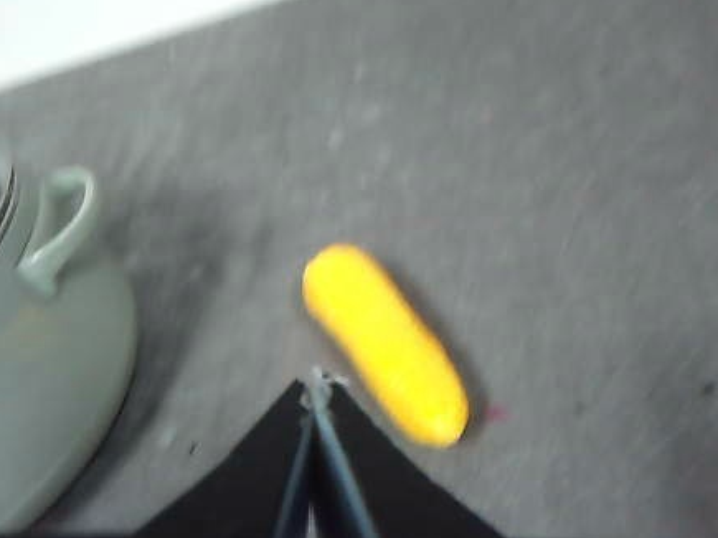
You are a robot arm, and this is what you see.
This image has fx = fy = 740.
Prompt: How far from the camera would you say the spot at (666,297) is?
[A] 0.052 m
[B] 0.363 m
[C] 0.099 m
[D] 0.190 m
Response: B

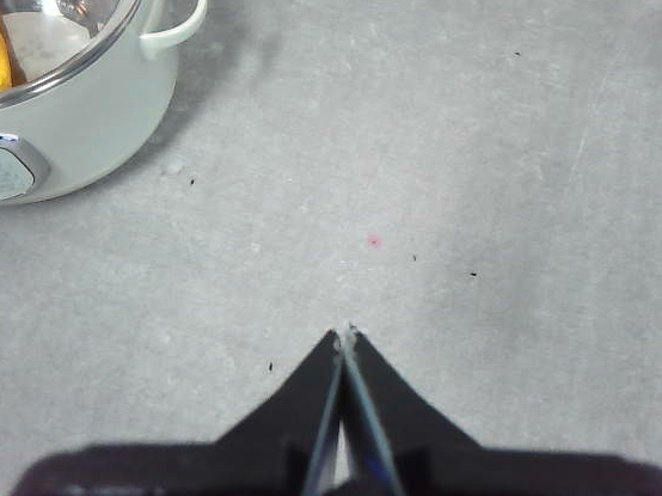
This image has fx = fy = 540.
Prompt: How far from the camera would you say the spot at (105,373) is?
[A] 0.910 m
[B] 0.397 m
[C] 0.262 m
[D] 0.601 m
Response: B

